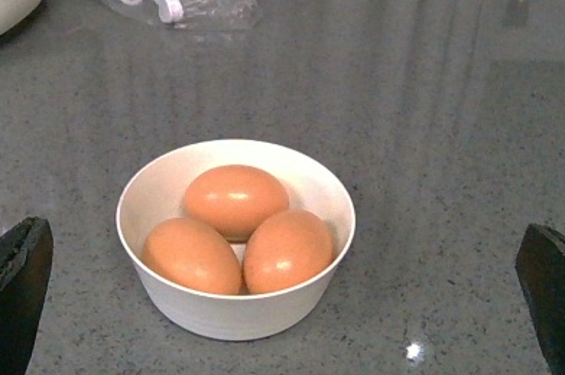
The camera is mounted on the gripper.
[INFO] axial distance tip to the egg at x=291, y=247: 0.123 m
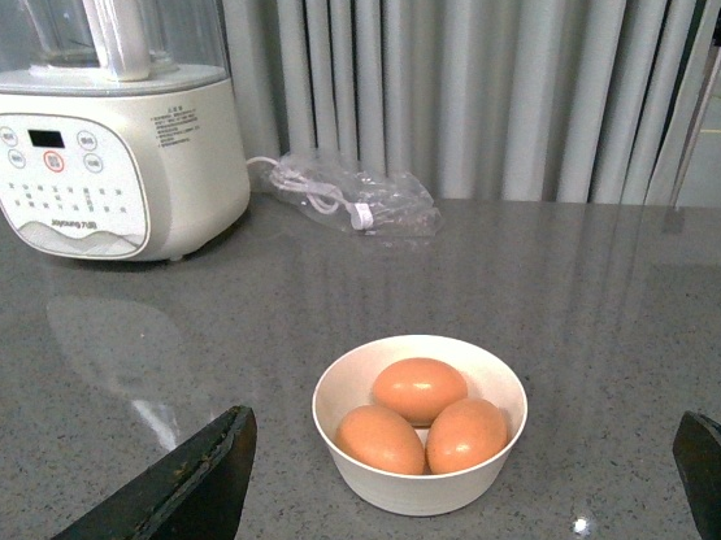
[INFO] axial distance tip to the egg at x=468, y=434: 0.123 m
